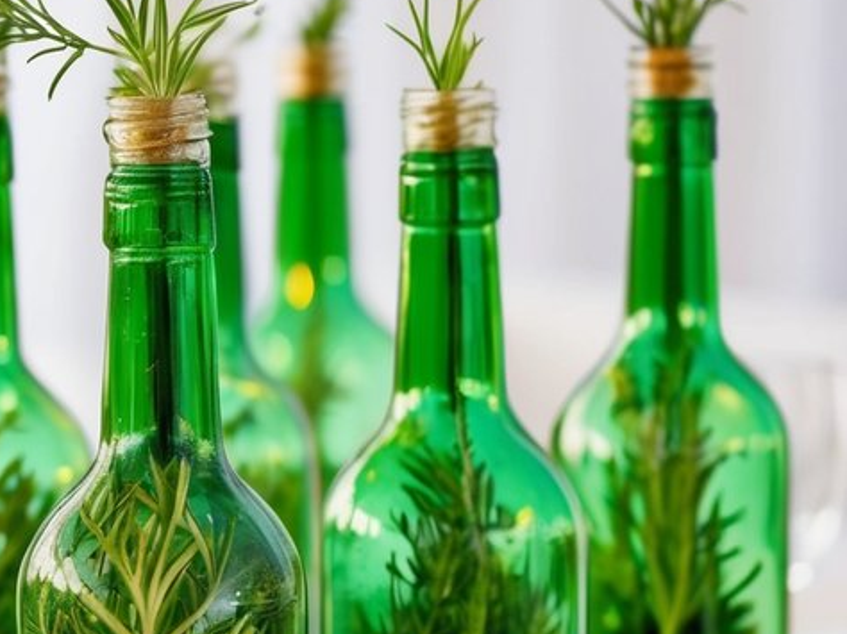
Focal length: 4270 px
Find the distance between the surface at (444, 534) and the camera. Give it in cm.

I'd say 122.4 cm.

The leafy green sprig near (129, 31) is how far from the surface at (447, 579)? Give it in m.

I'd say 0.199 m.

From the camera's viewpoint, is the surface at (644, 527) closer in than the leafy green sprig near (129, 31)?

no

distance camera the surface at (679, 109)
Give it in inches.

Maybe 52.6 in.

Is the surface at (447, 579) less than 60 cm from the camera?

no

